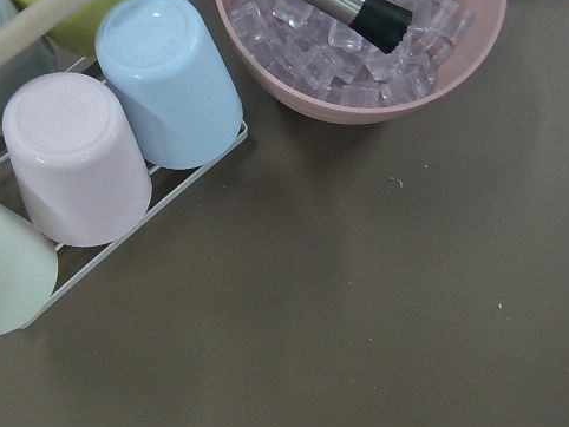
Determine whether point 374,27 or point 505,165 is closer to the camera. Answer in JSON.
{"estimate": "point 374,27"}
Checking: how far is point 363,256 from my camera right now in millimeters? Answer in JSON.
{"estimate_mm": 425}
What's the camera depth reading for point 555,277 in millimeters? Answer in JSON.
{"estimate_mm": 434}
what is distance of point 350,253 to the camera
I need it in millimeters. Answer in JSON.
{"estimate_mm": 424}
